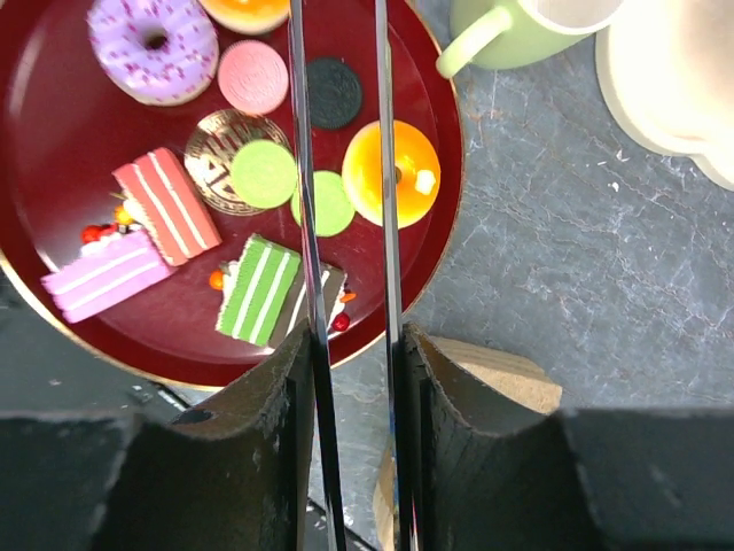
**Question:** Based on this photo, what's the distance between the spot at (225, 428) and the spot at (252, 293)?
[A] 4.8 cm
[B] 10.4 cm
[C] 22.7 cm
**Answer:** [C]

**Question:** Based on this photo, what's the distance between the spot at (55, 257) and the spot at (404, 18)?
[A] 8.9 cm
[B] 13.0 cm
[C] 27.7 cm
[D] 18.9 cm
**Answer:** [C]

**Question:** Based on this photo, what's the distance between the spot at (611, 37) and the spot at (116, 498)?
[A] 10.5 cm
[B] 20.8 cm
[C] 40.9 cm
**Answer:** [C]

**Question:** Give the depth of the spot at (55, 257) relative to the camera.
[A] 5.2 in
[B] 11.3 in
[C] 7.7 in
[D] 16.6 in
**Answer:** [B]

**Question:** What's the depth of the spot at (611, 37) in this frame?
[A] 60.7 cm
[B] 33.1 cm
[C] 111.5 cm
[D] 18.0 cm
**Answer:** [B]

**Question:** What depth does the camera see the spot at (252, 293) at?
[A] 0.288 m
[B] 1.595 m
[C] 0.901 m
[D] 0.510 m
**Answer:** [A]

